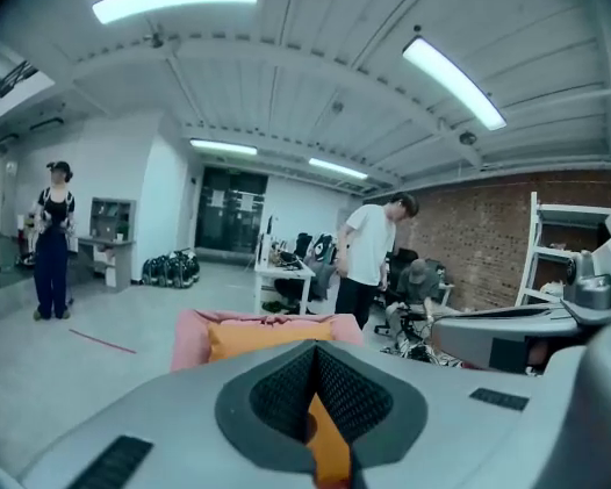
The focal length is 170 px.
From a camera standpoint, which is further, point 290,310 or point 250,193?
point 250,193

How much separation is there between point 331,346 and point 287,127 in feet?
10.941

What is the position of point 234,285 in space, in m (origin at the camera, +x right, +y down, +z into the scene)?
(-1.313, 0.734, 3.050)

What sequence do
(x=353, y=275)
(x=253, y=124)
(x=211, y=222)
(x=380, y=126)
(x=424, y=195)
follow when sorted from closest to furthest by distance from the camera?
(x=353, y=275), (x=380, y=126), (x=253, y=124), (x=424, y=195), (x=211, y=222)

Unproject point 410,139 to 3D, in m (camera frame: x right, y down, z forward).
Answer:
(1.640, -1.690, 2.312)

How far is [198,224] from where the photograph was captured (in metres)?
4.274

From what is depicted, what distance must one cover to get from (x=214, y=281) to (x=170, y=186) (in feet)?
6.482

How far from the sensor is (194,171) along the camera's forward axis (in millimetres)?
3683

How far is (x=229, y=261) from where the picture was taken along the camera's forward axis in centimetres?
446.9

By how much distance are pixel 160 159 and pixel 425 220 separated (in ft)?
16.167

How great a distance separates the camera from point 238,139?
294.6 centimetres

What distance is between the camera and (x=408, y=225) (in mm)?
3538

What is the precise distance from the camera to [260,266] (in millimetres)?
1678

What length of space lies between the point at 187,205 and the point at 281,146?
2523 mm

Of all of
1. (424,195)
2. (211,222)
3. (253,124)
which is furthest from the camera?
(211,222)

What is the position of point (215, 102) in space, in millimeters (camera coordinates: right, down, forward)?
(-1325, -2084, 2051)

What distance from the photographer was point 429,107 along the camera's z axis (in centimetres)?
149.5

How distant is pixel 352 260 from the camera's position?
136.5cm

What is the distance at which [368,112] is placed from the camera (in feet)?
6.443

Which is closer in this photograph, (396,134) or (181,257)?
(396,134)

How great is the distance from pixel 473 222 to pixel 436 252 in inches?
34.12

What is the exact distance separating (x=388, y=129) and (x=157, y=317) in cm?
391.9
